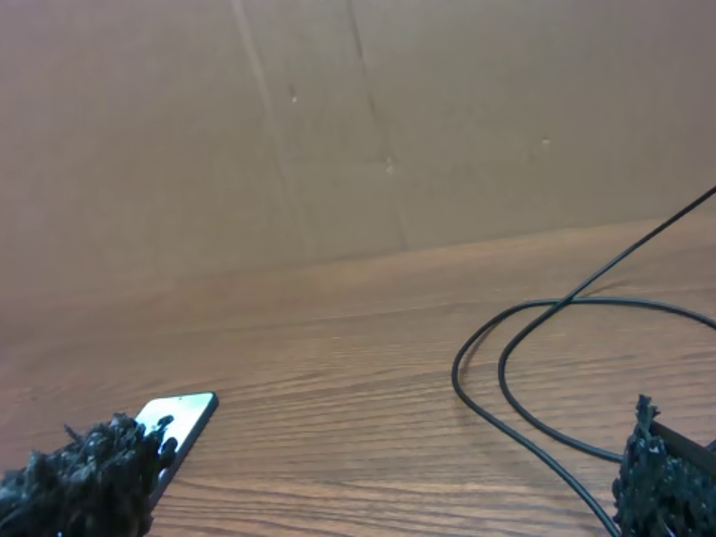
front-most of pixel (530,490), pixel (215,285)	Pixel (530,490).
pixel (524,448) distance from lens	0.311 m.
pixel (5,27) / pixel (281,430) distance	0.688 m.
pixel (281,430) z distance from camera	0.397 m.
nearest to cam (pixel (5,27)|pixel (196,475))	Pixel (196,475).
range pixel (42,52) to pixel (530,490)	0.800 m.
